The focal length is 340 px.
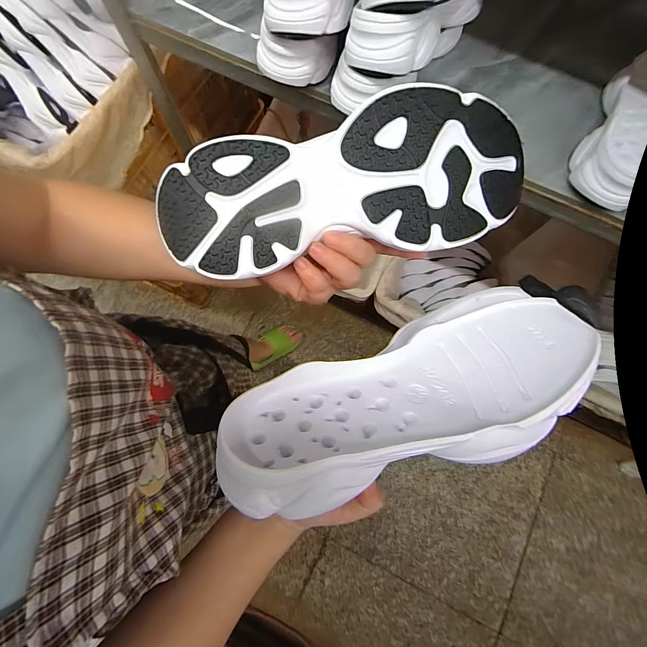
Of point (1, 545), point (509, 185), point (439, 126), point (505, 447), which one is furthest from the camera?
point (509, 185)

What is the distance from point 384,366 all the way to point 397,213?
0.378 feet

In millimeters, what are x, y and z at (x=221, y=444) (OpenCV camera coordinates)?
(-65, 77, 215)

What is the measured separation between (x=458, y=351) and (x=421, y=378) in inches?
1.66

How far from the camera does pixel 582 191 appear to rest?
398 mm

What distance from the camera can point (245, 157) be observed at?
0.774 feet

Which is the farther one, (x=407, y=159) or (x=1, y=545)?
(x=407, y=159)

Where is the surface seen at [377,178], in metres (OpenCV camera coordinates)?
(0.039, -0.104, 0.243)

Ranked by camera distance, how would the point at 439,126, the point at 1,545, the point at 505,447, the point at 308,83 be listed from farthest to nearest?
the point at 308,83 > the point at 439,126 > the point at 505,447 > the point at 1,545

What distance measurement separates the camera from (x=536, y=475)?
117.2 centimetres

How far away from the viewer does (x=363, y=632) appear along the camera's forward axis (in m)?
1.077

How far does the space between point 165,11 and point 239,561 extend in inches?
27.03

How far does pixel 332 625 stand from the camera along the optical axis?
1080mm

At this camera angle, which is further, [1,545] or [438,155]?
[438,155]

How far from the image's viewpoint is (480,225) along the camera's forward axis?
26.1 cm

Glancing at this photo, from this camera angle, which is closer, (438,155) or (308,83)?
(438,155)

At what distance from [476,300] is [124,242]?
0.315 meters

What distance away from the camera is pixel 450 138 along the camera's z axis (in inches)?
9.51

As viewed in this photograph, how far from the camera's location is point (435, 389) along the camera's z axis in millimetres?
253

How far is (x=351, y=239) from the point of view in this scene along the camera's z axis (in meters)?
0.253

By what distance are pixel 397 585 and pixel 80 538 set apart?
1247mm

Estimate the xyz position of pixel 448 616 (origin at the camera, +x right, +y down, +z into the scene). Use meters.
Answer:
(0.399, 0.931, 1.080)

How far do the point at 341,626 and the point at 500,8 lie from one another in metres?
1.541
